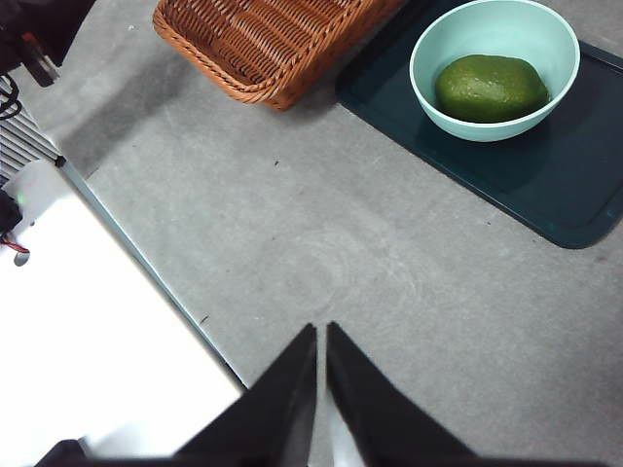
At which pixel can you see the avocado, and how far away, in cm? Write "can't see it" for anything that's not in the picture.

(489, 88), 32.7 cm

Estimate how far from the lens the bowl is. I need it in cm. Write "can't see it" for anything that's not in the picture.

36.4 cm

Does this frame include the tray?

yes

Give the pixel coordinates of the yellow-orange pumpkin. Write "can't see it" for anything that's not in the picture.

can't see it

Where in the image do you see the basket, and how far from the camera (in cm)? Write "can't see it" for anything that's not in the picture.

(264, 40), 46.7 cm

